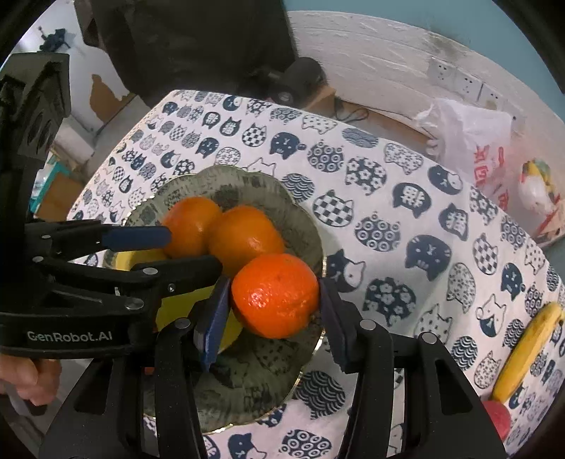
### Which is closer to the camera if you compare the patterned plate at pixel column 257, row 371 and the orange fruit at pixel column 275, row 289? Use a full sentence.
Of the patterned plate at pixel column 257, row 371 and the orange fruit at pixel column 275, row 289, nearest the camera position is the orange fruit.

### Can the hand, opened 5.5 cm, get around the orange fruit at pixel column 275, row 289? Write 1 for yes and 0 for no.
1

